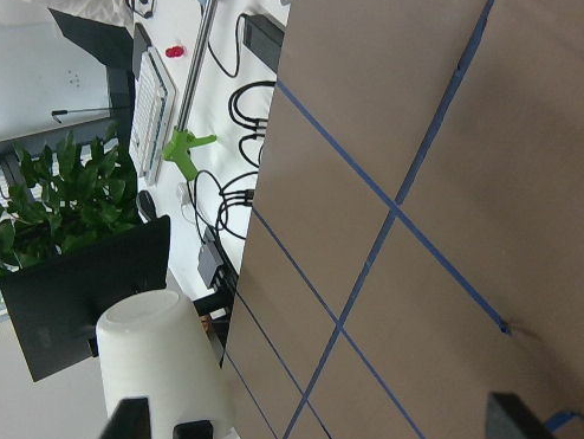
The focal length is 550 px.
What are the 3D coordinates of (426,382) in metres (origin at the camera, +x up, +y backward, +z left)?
(-0.183, -0.626, -0.150)

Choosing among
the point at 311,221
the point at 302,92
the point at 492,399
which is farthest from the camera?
the point at 311,221

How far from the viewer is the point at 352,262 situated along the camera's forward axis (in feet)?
2.21

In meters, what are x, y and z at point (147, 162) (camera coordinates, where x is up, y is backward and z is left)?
(0.148, -1.422, 0.378)

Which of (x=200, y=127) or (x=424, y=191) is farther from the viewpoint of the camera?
(x=200, y=127)

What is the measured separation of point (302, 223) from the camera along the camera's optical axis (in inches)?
29.38

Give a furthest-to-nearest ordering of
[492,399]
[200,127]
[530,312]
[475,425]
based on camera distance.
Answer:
[200,127] > [475,425] > [530,312] > [492,399]

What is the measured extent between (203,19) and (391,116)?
0.42 metres

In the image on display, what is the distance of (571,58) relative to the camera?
0.37 m

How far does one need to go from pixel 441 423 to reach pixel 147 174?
108.5cm

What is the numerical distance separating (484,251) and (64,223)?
8.908 ft

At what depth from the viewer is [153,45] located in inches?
47.19

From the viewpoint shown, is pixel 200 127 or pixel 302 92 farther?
pixel 200 127

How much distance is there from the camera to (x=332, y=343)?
2.571ft

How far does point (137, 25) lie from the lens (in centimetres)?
122.8

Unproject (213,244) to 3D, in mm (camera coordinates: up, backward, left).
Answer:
(-56, -1229, 176)

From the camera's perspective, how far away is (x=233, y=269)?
1184 mm

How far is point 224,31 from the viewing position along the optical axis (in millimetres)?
911

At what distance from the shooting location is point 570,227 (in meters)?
0.41

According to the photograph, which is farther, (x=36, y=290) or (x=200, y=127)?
(x=200, y=127)

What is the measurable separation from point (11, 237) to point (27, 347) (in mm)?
1812

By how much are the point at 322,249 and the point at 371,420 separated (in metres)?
0.25

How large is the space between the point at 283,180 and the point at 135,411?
24.64 inches
